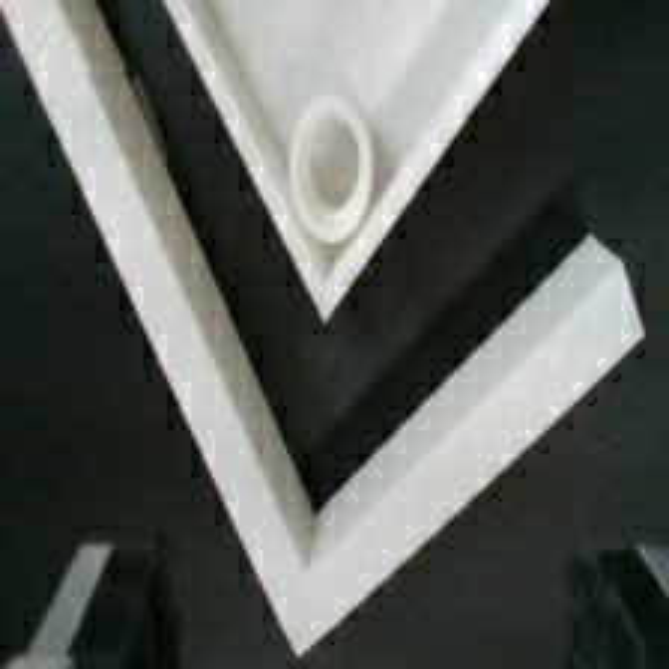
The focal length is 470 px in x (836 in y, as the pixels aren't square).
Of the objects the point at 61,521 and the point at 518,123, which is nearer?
the point at 518,123

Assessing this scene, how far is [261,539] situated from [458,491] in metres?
0.089

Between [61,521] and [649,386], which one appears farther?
[61,521]

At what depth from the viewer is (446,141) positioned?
0.179m

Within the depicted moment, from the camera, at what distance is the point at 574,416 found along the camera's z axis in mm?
224

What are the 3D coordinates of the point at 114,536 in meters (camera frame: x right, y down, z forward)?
(-0.119, 0.062, 0.252)

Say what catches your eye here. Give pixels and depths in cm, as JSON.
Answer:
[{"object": "round socket", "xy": [330, 156], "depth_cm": 21.0}]

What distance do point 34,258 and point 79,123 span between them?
6.3 cm

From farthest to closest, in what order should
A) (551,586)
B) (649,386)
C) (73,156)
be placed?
(551,586)
(649,386)
(73,156)

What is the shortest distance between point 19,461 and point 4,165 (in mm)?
87

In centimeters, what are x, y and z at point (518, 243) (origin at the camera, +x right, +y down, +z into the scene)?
(8.0, -2.2, 21.2)

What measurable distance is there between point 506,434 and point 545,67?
8.8 centimetres

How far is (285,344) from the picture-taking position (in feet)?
0.746

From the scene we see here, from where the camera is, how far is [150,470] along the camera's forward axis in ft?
0.802

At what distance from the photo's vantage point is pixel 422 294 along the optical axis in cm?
21.8

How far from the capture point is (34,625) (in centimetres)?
26.6

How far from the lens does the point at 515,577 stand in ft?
0.789

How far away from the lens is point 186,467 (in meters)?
0.243
